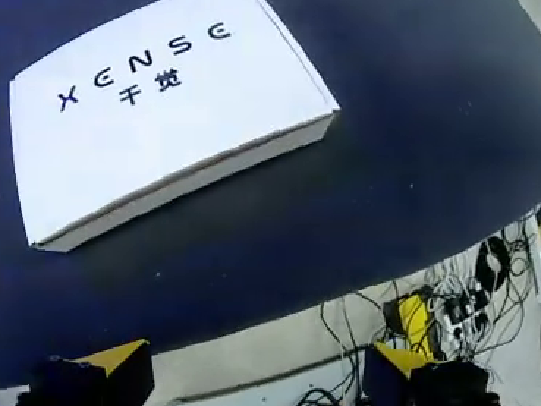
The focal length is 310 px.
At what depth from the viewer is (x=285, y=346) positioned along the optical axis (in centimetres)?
85.9

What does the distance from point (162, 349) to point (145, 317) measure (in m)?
0.02

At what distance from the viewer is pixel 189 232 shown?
18.7cm

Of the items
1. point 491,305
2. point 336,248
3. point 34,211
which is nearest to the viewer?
point 34,211

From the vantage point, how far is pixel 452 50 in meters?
0.25

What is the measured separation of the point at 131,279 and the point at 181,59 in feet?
0.46

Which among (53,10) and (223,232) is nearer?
(223,232)

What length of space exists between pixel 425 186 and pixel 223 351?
820 millimetres

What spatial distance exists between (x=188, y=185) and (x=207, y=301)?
0.07 meters

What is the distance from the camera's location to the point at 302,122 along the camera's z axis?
167mm

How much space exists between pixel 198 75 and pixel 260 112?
0.143 feet

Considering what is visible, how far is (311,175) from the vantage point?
0.20 meters

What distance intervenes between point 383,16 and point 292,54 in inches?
5.81

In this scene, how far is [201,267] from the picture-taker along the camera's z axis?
0.602ft

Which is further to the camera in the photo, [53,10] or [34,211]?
[53,10]

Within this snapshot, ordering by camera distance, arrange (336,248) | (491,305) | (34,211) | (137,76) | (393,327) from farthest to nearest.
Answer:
(491,305) → (393,327) → (336,248) → (137,76) → (34,211)

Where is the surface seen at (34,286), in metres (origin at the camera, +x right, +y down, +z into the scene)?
(-0.169, 0.055, 0.168)

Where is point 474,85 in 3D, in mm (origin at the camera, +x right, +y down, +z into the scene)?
(198, -120, 240)

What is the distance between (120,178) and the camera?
15.1 centimetres

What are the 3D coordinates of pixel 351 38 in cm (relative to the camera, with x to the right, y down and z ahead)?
(6.9, -14.2, 23.3)

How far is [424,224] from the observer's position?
0.666 ft

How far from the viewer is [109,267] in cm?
17.8

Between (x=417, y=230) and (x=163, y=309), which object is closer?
(x=163, y=309)
